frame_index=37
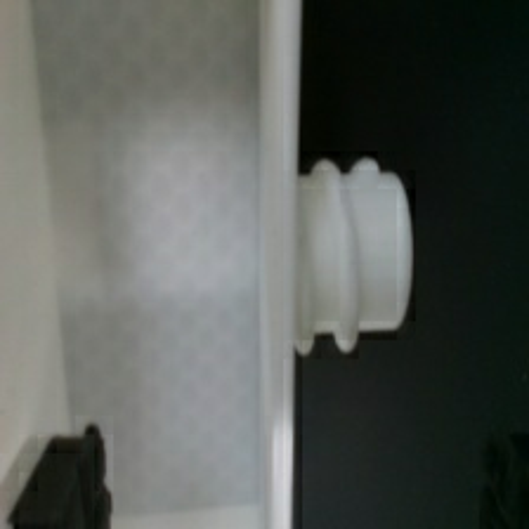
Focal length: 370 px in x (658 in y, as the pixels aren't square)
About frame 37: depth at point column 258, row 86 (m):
0.107
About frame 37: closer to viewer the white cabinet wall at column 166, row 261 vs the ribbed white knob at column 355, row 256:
ribbed white knob
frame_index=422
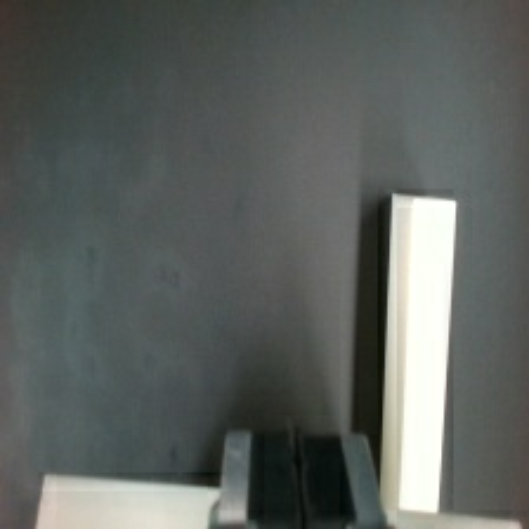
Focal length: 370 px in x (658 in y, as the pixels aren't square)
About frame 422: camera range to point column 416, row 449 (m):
0.190
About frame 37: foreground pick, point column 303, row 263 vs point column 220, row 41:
point column 303, row 263
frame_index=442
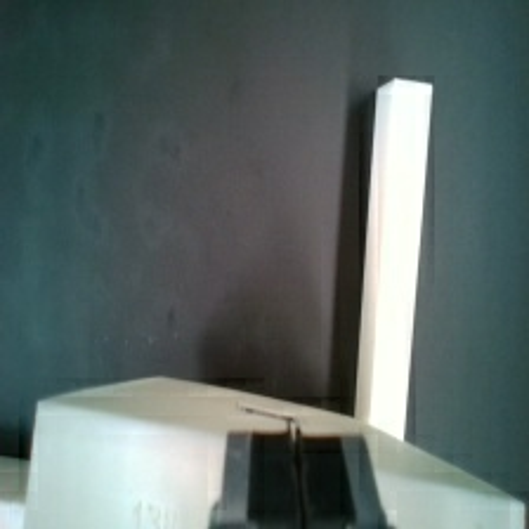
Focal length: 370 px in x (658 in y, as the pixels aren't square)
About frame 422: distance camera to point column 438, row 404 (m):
0.188
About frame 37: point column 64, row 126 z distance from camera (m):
0.103
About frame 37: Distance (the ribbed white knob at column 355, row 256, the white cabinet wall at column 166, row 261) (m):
0.060
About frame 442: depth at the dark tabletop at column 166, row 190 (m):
0.231
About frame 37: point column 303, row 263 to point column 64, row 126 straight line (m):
0.072
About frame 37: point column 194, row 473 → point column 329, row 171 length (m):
0.079
